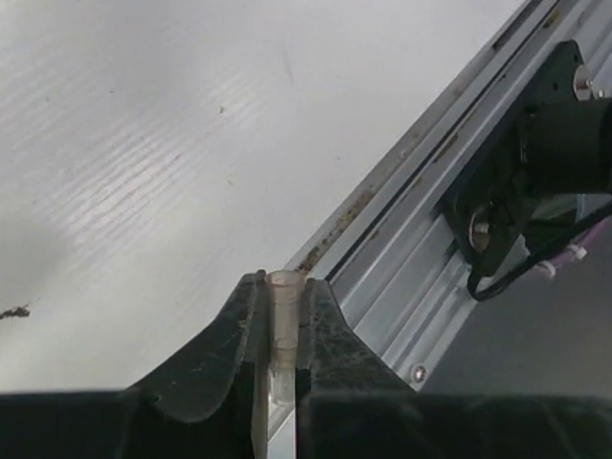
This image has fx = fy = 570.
Input: Work out how far the point at (146, 64) is from the camera's viewpoint.
Output: The depth is 8.7 inches.
Input: Report the depth value at the point at (589, 42).
Output: Somewhere near 17.8 inches.
Input: Please give distance of the point at (146, 64) from the point at (206, 293).
Output: Best guess: 3.8 inches.
Input: Can you estimate how far the point at (48, 183) is from the point at (589, 42)?
Output: ~16.9 inches
Input: Which of the two, the point at (324, 309) or the point at (374, 361), is further from the camera?
Output: Looks like the point at (324, 309).
Input: how far apart the point at (374, 361) and the point at (324, 309)
Output: About 1.1 inches.
Input: Am I right that the point at (394, 197) is closer to the camera than the point at (206, 293), or not?
Output: no
Input: Could you check if the point at (48, 183) is closer to the camera than 4 inches?
Output: no
